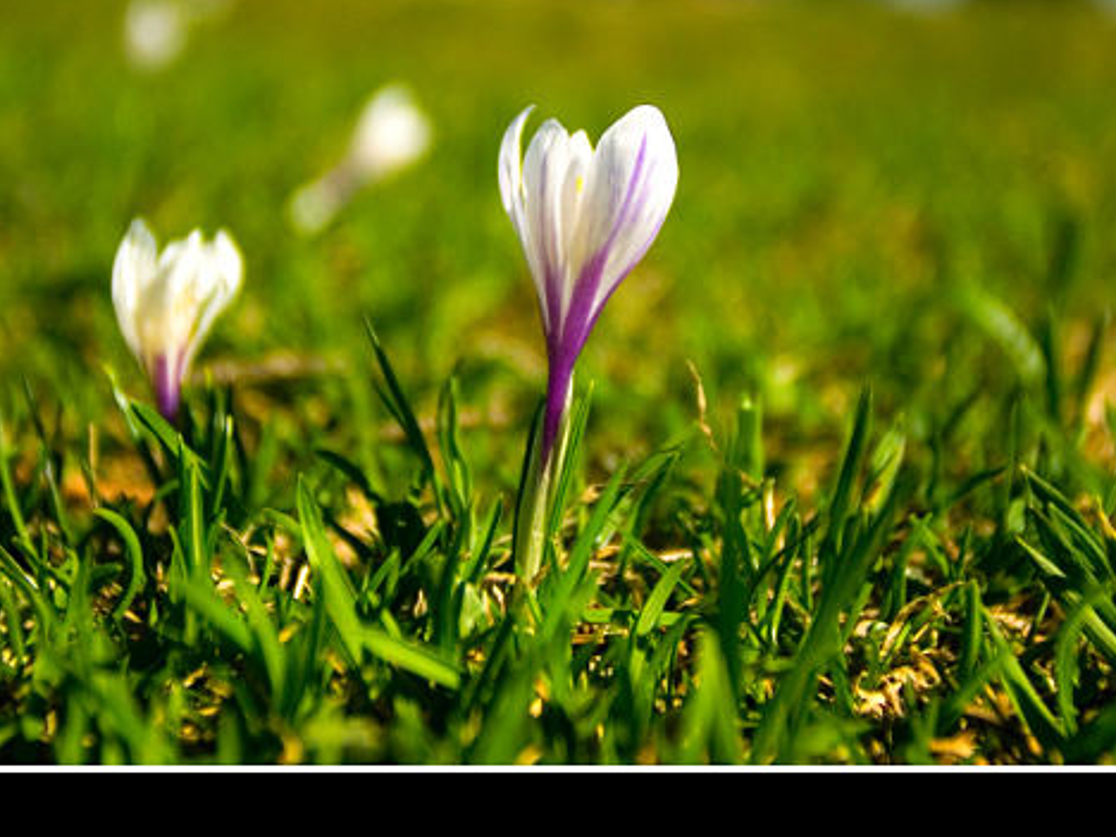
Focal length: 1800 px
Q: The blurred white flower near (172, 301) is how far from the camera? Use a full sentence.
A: The z-distance from the camera to the blurred white flower near (172, 301) is 41.3 cm.
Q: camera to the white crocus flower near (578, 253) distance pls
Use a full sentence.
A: Seen from the camera, the white crocus flower near (578, 253) lies at a depth of 37.3 cm.
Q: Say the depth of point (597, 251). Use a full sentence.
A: In camera coordinates, point (597, 251) has a depth of 37.1 cm.
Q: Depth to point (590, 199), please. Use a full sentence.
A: The depth of point (590, 199) is 36.8 cm.
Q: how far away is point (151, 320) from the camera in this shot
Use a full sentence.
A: As far as I can tell, point (151, 320) is 41.5 cm from the camera.
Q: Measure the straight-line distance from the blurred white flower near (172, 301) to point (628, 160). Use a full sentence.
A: The distance of the blurred white flower near (172, 301) from point (628, 160) is about 11.9 cm.
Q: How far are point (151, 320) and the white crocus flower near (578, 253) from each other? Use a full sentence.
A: Between point (151, 320) and the white crocus flower near (578, 253), the distance is 10.8 cm.
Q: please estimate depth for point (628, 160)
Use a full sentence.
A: Point (628, 160) is at a depth of 36.3 cm.
